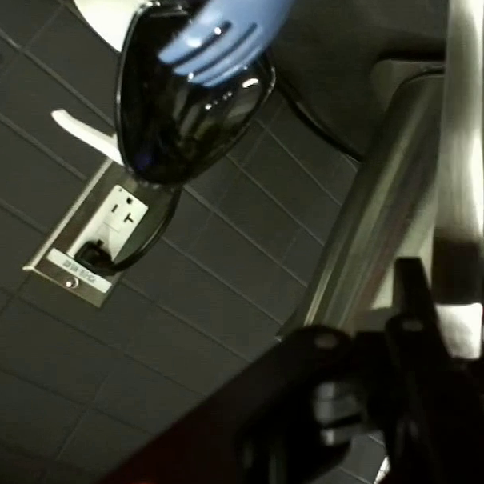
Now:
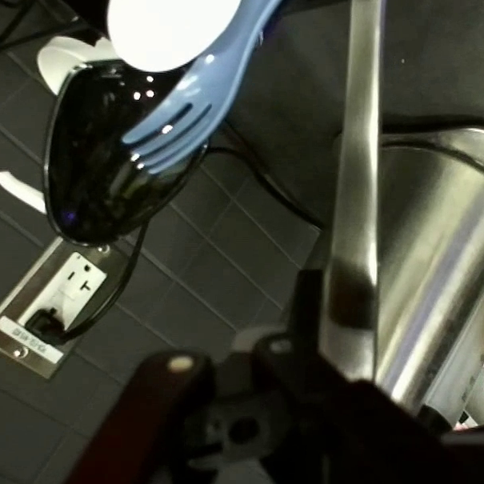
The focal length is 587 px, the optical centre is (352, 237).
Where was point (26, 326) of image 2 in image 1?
[76, 258]
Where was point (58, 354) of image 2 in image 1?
[107, 284]
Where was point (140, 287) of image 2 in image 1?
[181, 219]
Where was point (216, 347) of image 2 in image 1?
[253, 276]
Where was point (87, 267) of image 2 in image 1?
[129, 200]
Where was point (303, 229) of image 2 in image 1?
[336, 158]
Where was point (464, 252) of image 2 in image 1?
out of view
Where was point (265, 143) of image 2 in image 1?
[298, 70]
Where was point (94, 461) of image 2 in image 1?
on the gripper
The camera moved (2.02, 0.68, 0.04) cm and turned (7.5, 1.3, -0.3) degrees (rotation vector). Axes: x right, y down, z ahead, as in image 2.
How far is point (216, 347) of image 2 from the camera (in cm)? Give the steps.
Same point in image 1: (253, 276)
Lens distortion: small
With the camera's turn undone = (253, 276) rotated by (-7.5, -1.3, 0.3) degrees = (237, 354)
Disparity in x = 237 − 216 = 21 px
Pixels from centre = 237 − 352 = -115 px
Depth = (focal length × move right − pixels from centre × move ahead) ÷ disparity = (587 × 2.02 − (-115) × 0.04) ÷ 21 = (1185.74 − (-4.6)) ÷ 21 = 1190.34 ÷ 21 = 56.7 cm
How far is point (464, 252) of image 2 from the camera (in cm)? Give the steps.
Same point in image 1: out of view, so can't triangulate
Depth ≈ 39.2 cm
